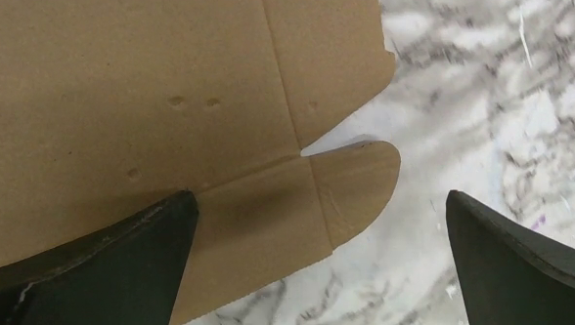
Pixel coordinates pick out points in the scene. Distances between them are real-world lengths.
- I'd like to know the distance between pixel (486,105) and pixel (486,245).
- approx. 109 mm
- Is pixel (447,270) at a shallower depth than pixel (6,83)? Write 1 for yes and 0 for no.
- 0
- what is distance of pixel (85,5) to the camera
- approx. 129 mm
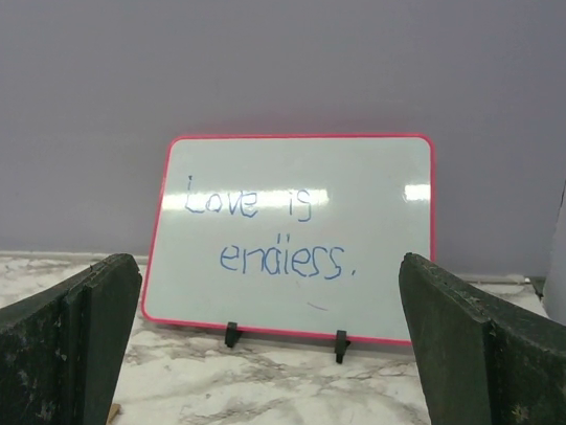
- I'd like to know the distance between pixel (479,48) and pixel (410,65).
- approx. 96 mm
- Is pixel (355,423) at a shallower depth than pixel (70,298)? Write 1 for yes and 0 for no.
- 0
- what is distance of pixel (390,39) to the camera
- approx. 646 mm
